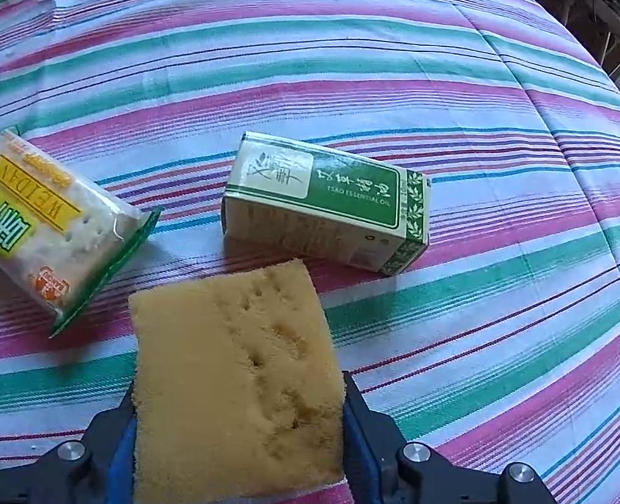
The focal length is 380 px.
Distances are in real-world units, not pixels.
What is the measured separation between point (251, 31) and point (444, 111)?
12.3 centimetres

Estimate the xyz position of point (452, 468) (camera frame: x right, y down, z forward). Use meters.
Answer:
(0.034, 0.047, 0.070)

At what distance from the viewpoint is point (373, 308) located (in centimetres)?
14.3

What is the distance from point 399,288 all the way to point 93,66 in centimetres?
20.0

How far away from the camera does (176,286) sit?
10.6cm

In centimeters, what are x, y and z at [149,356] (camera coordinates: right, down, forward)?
(-4.3, 2.8, 9.1)

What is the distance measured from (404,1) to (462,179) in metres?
0.183

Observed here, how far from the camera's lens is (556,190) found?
199 mm

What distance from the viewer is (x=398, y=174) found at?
0.439 ft

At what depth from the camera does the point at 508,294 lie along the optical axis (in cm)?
15.9

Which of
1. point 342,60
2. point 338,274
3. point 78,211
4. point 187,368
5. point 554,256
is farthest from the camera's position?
point 342,60

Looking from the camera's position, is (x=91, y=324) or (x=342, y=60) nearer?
(x=91, y=324)

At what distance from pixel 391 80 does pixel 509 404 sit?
0.180 m

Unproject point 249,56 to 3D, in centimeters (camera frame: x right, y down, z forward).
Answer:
(-2.9, -11.1, 19.0)

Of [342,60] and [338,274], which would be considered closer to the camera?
[338,274]

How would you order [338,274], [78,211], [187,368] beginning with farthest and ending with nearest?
[338,274] → [78,211] → [187,368]

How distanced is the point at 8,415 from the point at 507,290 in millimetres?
219

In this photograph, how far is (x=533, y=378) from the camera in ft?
0.475

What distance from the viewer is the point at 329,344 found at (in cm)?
10.8

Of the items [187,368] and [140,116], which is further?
[140,116]

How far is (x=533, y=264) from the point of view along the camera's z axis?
17.0 centimetres

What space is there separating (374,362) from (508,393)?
67 mm

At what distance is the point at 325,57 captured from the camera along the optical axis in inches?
7.86
